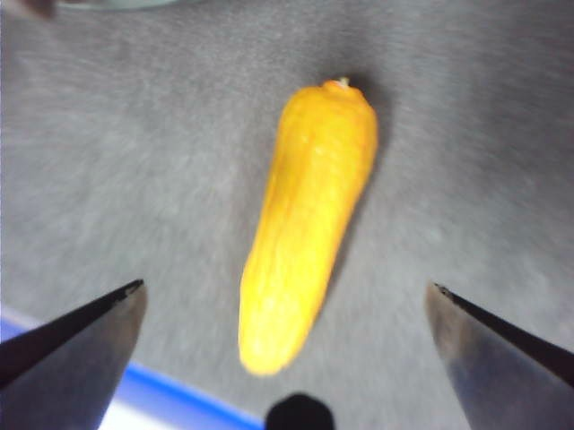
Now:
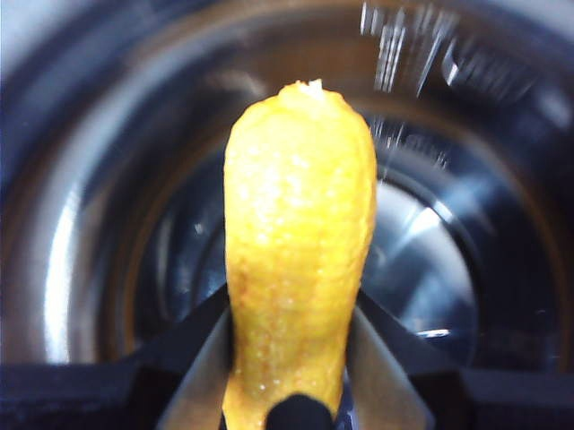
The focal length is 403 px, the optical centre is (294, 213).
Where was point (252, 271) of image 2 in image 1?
moved
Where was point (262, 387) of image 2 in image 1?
moved
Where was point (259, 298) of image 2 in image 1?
moved
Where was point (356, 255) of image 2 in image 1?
moved
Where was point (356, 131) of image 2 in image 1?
moved
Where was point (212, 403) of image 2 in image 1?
on the gripper
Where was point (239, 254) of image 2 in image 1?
moved
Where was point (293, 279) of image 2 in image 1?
moved
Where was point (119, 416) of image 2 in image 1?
on the gripper
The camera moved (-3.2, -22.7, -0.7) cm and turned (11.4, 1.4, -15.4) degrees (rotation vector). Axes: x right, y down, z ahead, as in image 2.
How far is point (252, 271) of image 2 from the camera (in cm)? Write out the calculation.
Same point in image 1: it moved, so can't triangulate
Depth: about 9.2 cm
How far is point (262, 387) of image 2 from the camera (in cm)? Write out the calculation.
Same point in image 1: it moved, so can't triangulate
Depth: about 9.8 cm
